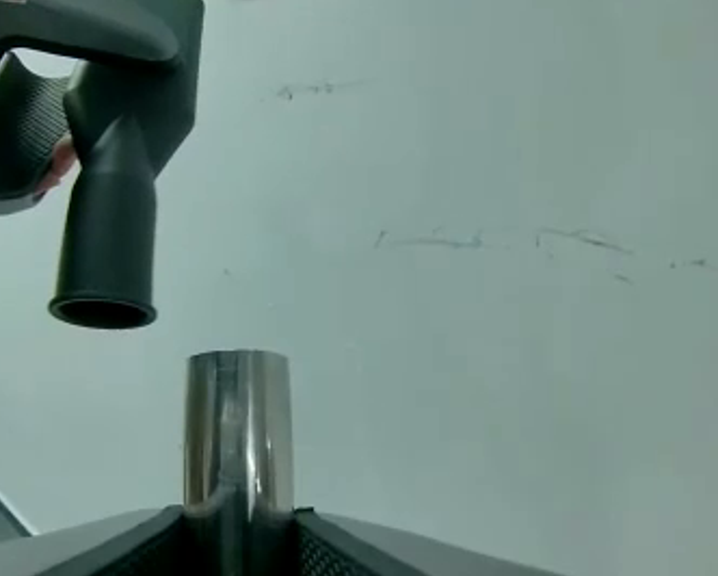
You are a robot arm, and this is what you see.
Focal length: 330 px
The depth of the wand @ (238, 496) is 8.0 centimetres.
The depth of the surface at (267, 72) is 32.1 centimetres.
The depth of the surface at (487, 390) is 29.0 centimetres.
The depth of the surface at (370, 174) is 30.7 centimetres.
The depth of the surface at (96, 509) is 37.1 centimetres.
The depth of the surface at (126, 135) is 10.8 centimetres.
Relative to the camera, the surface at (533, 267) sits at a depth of 28.5 centimetres.
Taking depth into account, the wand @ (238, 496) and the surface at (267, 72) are 38.6 centimetres apart.
